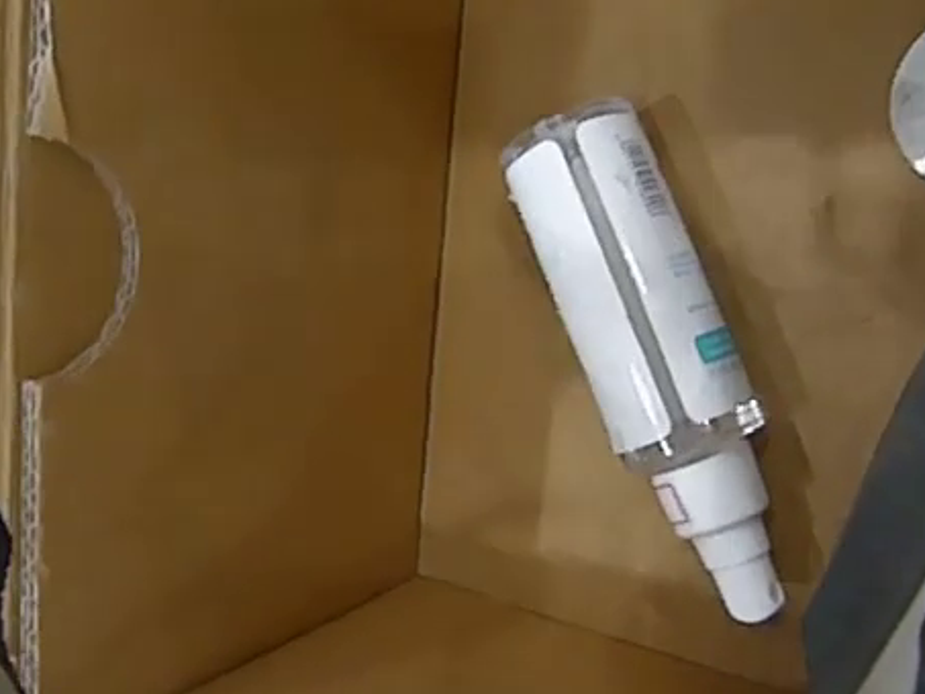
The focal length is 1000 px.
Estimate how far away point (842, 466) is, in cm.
26.2
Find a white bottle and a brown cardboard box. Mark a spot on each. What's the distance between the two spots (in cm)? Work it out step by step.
White bottle: pixel (642, 319), depth ≈ 25.3 cm
Brown cardboard box: pixel (88, 41), depth ≈ 21.6 cm
Difference in the image plane ≈ 14.1 cm
Depth difference = 25.3 - 21.6 = 3.7 cm
Total distance = √(difference in the image plane² + depth difference²) = √(14.1² + 3.7²) = 14.6 cm
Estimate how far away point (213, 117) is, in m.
0.25
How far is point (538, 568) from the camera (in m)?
0.31
